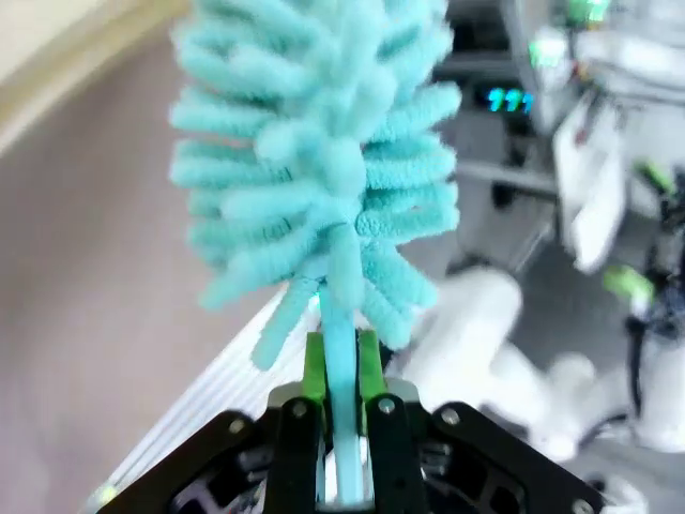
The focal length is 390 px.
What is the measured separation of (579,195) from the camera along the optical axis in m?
1.45

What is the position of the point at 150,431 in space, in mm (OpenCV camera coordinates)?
(-302, 262, 514)

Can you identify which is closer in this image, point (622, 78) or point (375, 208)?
point (375, 208)

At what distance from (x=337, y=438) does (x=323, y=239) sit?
0.227 feet

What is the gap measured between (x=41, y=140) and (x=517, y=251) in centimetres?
298.4

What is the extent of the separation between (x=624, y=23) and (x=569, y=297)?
209.0 centimetres

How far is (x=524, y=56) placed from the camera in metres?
1.16

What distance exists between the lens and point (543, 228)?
3.00 m

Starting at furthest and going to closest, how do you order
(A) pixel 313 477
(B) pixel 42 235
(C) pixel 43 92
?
1. (B) pixel 42 235
2. (C) pixel 43 92
3. (A) pixel 313 477

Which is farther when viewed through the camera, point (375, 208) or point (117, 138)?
point (117, 138)

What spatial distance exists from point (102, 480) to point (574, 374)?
863 mm

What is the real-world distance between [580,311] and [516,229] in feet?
2.74

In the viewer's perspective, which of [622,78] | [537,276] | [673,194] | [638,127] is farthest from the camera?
[537,276]

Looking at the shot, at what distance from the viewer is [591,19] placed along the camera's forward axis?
4.395 feet

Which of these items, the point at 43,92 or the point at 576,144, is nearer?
the point at 43,92

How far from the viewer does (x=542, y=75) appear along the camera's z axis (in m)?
1.19

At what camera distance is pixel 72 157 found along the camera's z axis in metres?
0.35

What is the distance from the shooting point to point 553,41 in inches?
42.86

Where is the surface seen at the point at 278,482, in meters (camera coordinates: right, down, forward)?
(-0.016, 0.052, 0.082)

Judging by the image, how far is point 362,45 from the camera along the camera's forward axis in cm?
9.0

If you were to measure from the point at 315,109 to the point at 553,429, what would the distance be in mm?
754

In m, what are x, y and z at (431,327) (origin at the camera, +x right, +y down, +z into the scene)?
(0.136, 0.100, 0.587)

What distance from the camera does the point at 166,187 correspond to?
438 mm
